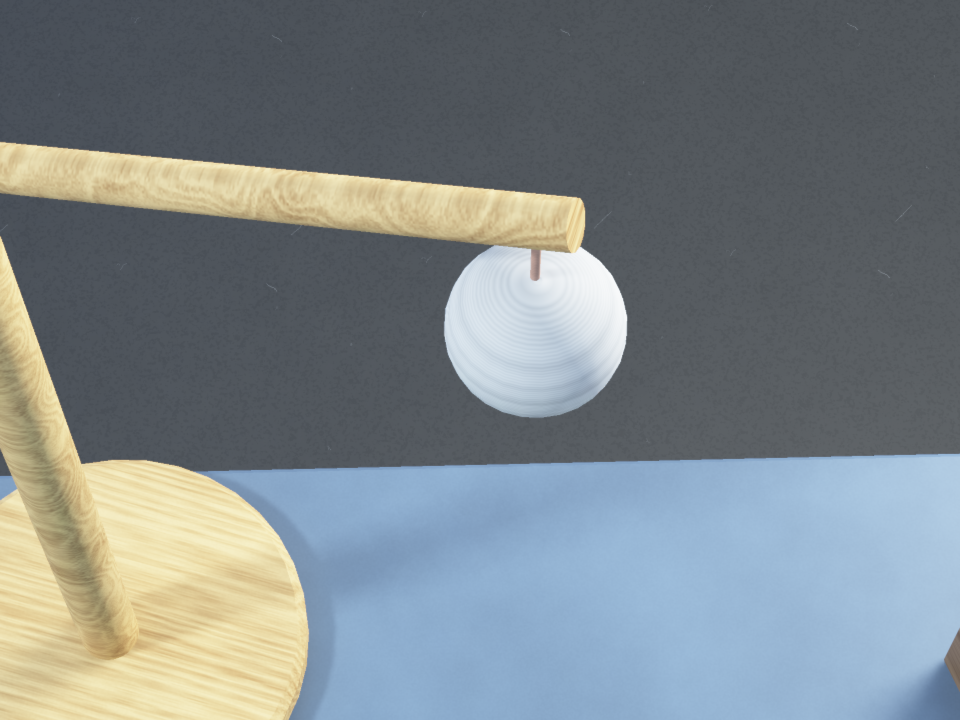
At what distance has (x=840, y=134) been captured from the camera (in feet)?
6.046

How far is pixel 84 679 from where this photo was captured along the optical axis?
0.757 m

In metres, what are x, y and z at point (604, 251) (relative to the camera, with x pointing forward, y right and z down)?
(1.790, 0.098, -0.085)

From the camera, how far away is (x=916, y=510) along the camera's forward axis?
2.630ft

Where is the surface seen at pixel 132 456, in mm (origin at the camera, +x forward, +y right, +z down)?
(1705, -261, 72)

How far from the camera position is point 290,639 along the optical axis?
30.07 inches

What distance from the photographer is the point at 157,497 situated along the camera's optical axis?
78.9 cm

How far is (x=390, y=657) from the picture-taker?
77.6 cm

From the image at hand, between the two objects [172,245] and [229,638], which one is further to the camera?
[172,245]

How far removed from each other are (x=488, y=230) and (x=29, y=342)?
0.171m

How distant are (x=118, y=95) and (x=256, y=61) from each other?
0.382ft

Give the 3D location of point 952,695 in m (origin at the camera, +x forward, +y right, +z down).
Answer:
(0.769, 0.160, 0.113)

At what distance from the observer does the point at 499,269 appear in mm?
482

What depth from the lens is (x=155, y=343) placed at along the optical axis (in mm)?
1751

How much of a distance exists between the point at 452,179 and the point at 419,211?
4.476 feet

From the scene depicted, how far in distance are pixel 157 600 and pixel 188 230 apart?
3.454ft

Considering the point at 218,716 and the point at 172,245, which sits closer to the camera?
the point at 218,716

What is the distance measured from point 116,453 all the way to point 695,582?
3.220 feet

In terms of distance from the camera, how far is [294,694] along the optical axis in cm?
75.8

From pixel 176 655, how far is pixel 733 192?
1123mm

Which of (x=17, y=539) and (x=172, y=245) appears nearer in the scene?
(x=17, y=539)
